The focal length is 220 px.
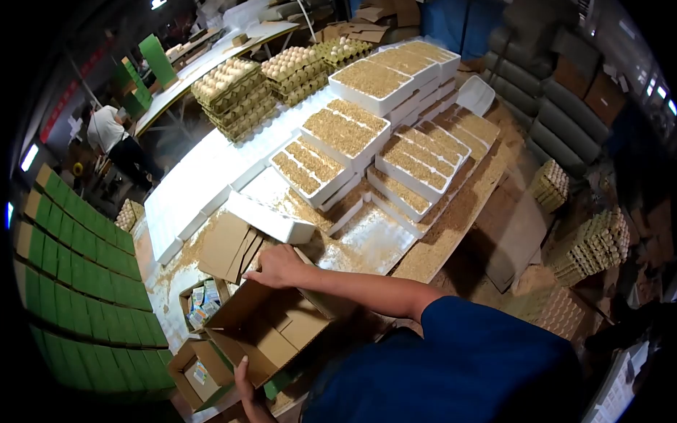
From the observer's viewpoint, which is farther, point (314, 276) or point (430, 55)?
point (430, 55)

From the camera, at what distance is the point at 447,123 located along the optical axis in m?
0.882

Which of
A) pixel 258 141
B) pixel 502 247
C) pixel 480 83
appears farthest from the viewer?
pixel 480 83

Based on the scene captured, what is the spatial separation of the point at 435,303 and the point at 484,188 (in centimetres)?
74.7

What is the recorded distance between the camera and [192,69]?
1.802 m

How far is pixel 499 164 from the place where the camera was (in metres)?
0.830

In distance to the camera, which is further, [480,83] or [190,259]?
[480,83]

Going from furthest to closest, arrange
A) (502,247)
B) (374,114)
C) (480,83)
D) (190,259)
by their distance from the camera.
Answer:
1. (480,83)
2. (502,247)
3. (190,259)
4. (374,114)

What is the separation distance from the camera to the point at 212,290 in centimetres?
67.6

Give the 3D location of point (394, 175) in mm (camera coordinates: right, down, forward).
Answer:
(174, -112, 679)

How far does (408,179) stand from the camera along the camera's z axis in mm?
661

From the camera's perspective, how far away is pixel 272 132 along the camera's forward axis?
3.287 ft

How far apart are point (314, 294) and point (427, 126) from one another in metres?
0.722

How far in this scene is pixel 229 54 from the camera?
1743mm

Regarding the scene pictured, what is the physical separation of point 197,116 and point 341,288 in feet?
9.806

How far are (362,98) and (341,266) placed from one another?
1.812 ft

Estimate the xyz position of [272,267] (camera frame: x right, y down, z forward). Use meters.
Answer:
(-0.131, 0.111, 0.418)

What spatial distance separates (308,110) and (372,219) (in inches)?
25.46

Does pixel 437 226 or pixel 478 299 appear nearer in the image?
pixel 437 226

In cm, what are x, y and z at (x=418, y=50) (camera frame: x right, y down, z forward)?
(31.6, -65.3, 68.3)

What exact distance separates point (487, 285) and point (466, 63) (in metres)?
2.291

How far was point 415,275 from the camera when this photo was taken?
71.0 cm

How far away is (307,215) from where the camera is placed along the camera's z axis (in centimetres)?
78.6
